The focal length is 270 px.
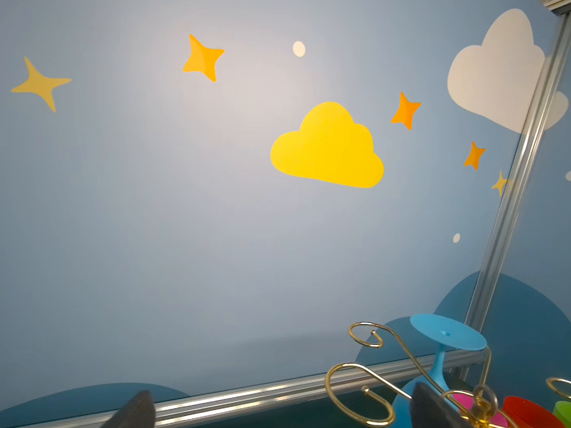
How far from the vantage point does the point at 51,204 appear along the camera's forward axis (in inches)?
13.65

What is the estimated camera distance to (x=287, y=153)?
47.7cm

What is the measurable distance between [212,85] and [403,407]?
48.2 cm

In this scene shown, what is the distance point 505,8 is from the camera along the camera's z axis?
24.86 inches

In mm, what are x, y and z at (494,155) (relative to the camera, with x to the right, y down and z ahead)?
(530, -134, 714)

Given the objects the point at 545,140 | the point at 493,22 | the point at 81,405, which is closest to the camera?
the point at 81,405

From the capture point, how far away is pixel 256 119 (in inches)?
17.46

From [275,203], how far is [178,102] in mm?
205

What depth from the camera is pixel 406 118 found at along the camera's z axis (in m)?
0.573

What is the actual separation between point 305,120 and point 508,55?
53.6cm

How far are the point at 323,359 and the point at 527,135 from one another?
750mm

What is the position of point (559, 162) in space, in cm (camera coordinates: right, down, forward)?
(66.9, -11.4, 68.9)

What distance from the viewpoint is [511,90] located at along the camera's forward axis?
0.692 m

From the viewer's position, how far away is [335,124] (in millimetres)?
507

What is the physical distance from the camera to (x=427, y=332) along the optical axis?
0.285 meters

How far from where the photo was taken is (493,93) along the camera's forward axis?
2.193ft

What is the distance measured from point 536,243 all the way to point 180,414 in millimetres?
911

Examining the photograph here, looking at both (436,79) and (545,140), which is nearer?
(436,79)

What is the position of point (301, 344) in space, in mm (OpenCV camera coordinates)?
(35, 269, 561)

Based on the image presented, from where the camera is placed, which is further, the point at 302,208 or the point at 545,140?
the point at 545,140

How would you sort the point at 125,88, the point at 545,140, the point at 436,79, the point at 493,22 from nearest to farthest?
the point at 125,88
the point at 436,79
the point at 493,22
the point at 545,140

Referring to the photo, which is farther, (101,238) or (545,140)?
(545,140)

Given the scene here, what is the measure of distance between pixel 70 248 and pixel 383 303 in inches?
24.84
